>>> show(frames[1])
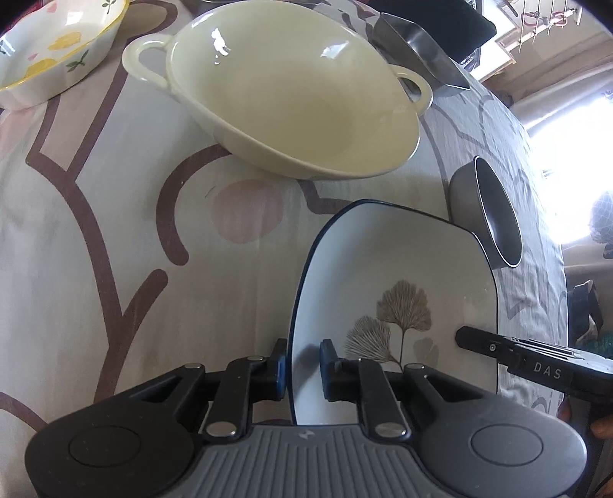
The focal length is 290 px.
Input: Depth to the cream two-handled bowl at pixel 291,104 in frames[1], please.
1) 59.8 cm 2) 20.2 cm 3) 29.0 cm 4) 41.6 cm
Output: 2
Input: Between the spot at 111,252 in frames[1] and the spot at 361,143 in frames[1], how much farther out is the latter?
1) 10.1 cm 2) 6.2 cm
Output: 2
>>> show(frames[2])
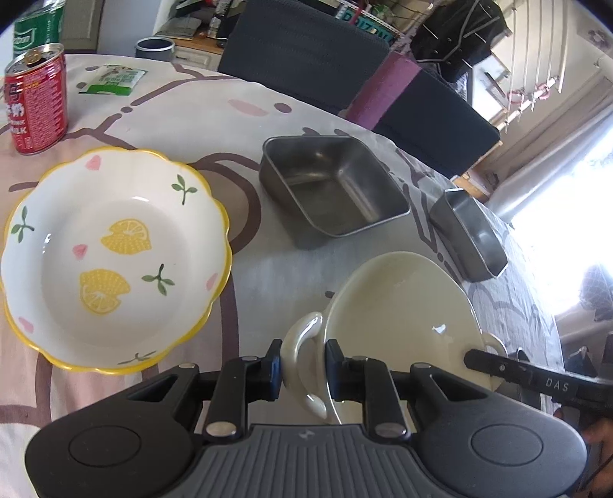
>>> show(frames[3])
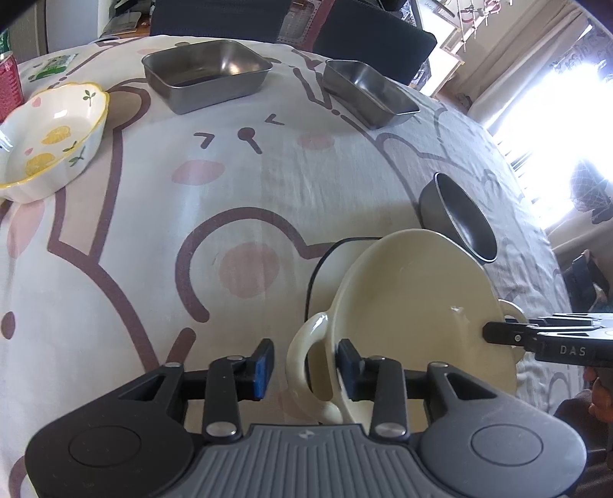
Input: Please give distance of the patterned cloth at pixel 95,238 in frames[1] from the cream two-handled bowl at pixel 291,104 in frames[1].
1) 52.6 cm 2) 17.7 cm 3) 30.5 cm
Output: 2
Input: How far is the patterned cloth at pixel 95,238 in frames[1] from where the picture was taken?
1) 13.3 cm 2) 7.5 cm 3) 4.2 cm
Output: 1
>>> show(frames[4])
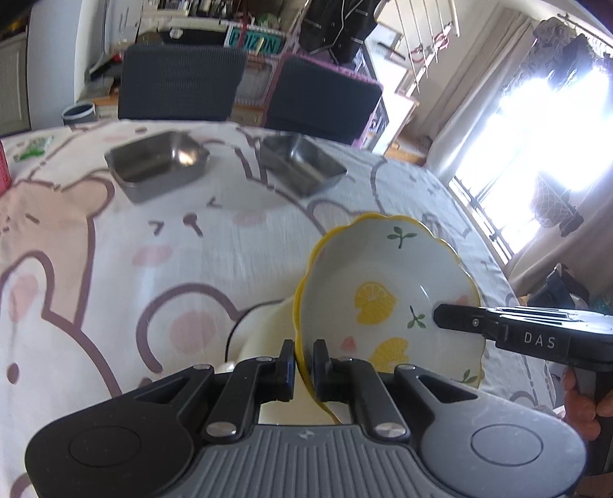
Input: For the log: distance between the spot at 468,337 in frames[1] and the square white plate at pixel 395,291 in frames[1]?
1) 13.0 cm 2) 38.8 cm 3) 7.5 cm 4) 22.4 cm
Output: 3
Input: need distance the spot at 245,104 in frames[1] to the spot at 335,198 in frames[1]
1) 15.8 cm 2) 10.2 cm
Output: 2
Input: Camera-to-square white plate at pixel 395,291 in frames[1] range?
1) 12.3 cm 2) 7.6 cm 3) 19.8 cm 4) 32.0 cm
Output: 3
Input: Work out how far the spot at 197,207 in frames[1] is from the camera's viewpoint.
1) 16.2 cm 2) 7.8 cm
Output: 1
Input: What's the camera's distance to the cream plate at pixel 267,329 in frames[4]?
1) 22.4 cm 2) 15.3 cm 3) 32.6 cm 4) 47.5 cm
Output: 1
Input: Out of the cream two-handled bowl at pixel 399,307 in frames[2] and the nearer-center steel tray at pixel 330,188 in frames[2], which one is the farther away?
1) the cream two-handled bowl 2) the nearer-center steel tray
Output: 2
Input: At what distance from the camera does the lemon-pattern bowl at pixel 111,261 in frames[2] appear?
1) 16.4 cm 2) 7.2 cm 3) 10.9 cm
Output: 1
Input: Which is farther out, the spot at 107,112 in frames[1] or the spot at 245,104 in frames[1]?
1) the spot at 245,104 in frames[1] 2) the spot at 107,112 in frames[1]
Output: 1
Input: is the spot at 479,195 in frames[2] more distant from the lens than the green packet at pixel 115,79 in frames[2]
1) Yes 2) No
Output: 1
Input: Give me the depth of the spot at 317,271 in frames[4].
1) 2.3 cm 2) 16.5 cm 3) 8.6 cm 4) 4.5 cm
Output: 2
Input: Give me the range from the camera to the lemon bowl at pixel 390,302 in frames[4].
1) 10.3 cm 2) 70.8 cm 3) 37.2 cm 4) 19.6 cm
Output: 4
